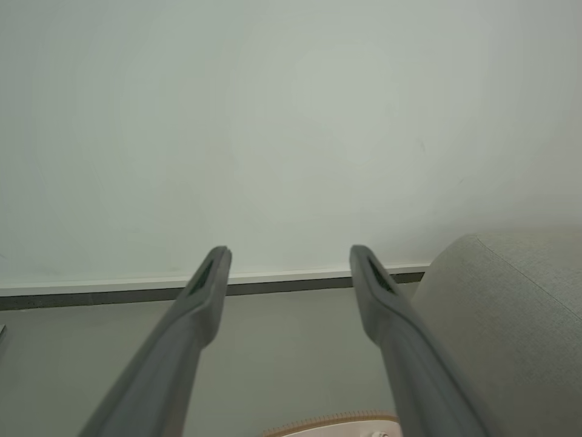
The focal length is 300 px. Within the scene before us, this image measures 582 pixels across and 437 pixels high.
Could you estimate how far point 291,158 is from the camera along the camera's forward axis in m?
0.625

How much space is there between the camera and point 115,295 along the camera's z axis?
2.202 ft

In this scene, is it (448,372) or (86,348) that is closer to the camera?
(448,372)

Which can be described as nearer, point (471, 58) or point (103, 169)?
point (103, 169)

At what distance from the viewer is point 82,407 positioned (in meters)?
0.475

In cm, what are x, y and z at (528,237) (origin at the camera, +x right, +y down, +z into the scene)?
(42.6, 3.4, 52.7)

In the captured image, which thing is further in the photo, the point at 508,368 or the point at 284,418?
the point at 284,418

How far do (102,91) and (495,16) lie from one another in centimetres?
74.5

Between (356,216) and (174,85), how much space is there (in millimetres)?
493

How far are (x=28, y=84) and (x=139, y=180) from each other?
21.9cm

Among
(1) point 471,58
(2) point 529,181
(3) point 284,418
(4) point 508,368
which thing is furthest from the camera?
(2) point 529,181

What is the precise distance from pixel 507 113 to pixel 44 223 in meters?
1.041

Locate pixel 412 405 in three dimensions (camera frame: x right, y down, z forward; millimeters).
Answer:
(26, 40, 61)

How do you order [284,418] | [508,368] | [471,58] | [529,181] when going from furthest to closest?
[529,181], [471,58], [284,418], [508,368]

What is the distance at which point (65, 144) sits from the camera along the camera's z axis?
0.498 meters

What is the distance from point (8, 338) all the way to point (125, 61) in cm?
59.5

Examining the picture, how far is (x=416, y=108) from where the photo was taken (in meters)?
0.642

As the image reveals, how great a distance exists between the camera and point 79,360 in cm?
54.7

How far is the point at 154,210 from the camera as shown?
1.971 feet

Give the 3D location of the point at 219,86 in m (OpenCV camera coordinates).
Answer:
(-0.125, -0.231, 0.522)

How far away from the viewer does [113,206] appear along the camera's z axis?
572mm

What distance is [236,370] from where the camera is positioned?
0.589m

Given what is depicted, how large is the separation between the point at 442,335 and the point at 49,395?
28.78 inches
